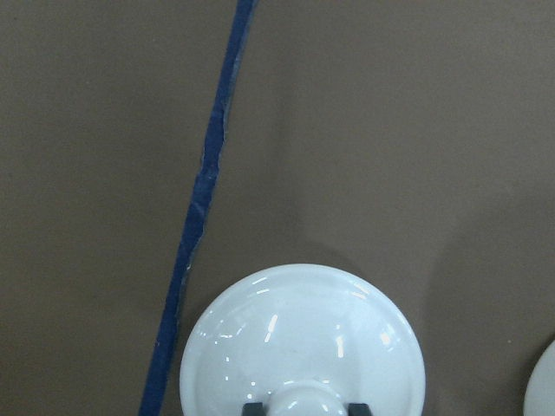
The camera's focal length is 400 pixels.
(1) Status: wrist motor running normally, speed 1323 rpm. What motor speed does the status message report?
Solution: 1323 rpm
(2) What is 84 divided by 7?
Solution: 84 divided by 7 is 12.
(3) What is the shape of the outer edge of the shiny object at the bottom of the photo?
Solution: Its outer edge is round.
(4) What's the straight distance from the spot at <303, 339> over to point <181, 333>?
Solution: 0.060 metres.
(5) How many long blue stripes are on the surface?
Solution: There is one long blue stripe.
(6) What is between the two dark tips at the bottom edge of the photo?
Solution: A smooth white bump
